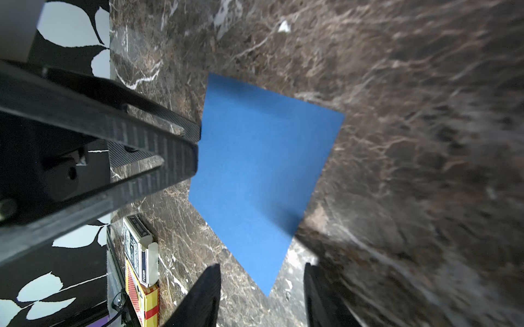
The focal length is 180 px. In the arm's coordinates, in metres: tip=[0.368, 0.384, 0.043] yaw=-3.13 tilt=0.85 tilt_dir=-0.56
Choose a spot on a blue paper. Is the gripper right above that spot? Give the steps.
Blue paper: at (270, 135)
Going straight down, the gripper lands at: (288, 255)
Error right in the picture ~ -0.013 m
Error up in the picture ~ 0.069 m
Picture right, in the arm's axes = (cos(yaw), sin(yaw)) = (cos(-3.13), sin(-3.13)) = (-1.000, -0.012)
Picture up, in the arm's axes = (-sin(yaw), cos(yaw)) = (0.012, -1.000)
Move = error right * picture right + error up * picture up = -0.013 * (-1.000, -0.012) + 0.069 * (0.012, -1.000) = (0.014, -0.069) m
Target = tip + move = (0.368, 0.384) + (0.014, -0.069) = (0.382, 0.315) m
Distance to move = sqrt(0.014**2 + (-0.069)**2) = 0.070 m
Lined up (within 0.02 m)? 0.070 >= 0.02, so no
